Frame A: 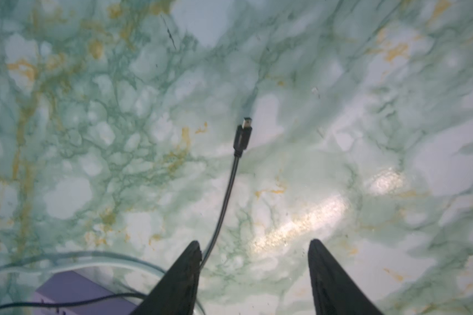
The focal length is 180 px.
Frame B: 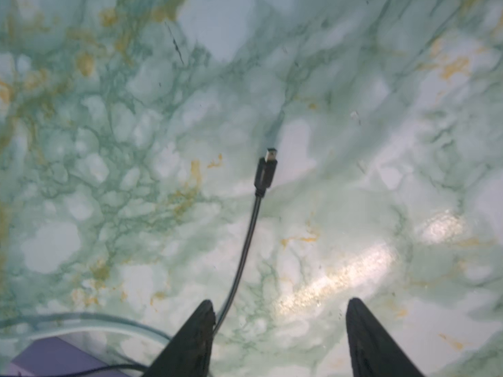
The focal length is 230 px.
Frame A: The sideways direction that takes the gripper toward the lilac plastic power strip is left.
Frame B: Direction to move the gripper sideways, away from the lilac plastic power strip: right.
